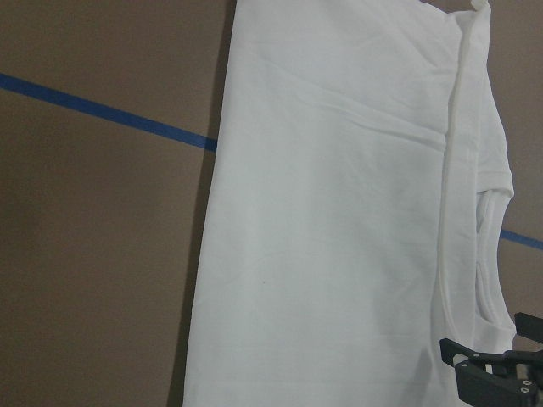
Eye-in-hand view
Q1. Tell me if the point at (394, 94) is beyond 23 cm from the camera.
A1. yes

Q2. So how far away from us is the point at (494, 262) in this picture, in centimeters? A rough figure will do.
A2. ~42 cm

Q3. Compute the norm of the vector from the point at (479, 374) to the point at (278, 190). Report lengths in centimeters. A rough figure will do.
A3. ~21 cm

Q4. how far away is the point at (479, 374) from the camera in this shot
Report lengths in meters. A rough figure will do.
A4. ~0.29 m

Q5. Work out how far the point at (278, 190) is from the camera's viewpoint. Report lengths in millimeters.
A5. ~329 mm

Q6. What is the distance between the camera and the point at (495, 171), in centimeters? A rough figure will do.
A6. ~44 cm

